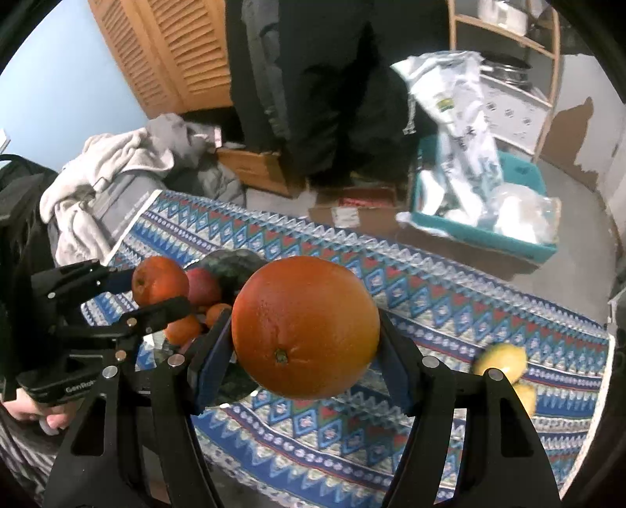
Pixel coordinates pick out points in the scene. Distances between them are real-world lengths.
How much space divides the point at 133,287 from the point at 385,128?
53.7 cm

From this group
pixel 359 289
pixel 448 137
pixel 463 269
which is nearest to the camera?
pixel 359 289

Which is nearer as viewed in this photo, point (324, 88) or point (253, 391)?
point (253, 391)

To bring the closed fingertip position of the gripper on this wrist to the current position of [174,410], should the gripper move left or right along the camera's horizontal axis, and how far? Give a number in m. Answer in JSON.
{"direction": "left", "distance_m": 0.038}

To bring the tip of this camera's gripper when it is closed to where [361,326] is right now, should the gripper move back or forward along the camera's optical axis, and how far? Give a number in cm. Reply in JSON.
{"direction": "back", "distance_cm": 4.0}

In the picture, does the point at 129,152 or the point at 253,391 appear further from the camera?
the point at 129,152

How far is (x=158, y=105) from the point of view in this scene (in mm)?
781

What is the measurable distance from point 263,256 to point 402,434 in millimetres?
346

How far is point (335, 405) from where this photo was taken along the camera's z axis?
251 mm

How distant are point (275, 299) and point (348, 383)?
0.05 meters

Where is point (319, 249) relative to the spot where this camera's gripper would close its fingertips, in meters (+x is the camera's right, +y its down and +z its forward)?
(0.026, -0.042, 0.249)

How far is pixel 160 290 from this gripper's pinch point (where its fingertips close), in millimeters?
101

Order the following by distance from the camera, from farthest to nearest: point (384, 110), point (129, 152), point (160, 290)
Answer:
point (129, 152) > point (384, 110) > point (160, 290)

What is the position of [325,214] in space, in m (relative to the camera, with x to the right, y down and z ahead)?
(0.064, -0.111, 0.686)

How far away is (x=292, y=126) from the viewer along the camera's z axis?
47.3 centimetres

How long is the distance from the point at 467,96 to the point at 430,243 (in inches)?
12.97

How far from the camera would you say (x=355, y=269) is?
0.33m

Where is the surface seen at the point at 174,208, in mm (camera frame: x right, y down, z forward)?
(-297, -102, 497)

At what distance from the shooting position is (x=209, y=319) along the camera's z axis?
1.041ft

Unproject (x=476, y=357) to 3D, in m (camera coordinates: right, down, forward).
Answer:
(0.241, 0.145, 0.247)

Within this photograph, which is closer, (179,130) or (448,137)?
(448,137)

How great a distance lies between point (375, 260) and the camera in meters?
0.33

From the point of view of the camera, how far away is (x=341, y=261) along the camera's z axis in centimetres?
35.1

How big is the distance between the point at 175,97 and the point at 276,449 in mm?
1081

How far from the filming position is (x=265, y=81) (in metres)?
0.43

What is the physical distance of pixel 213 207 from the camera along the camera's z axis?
469 mm

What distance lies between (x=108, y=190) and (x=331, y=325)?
66.2 cm
